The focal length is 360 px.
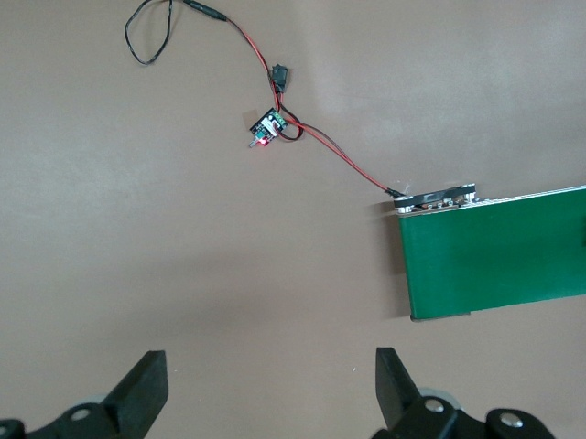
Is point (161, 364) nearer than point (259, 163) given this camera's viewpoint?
Yes

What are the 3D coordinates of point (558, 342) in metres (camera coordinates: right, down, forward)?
(0.427, 0.193, 0.570)

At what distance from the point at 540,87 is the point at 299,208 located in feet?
1.31

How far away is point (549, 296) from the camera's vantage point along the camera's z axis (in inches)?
19.18

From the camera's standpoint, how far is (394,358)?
138mm

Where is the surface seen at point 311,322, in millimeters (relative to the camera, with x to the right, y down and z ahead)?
(26, 163, 584)

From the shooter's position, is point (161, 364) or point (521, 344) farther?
point (521, 344)

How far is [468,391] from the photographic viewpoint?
58.8 centimetres

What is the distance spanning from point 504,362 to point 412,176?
0.34m

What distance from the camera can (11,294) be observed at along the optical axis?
1.967ft

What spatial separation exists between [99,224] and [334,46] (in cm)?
46.7

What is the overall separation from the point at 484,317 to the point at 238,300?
0.40 meters

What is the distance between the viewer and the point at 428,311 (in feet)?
1.65

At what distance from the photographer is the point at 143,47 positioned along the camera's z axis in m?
0.54

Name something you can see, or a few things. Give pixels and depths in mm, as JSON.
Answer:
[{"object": "small circuit board", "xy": [269, 128], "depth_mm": 537}]

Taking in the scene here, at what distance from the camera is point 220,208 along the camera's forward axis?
22.29 inches

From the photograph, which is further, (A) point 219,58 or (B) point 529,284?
(A) point 219,58

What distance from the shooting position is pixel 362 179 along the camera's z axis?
55.1cm
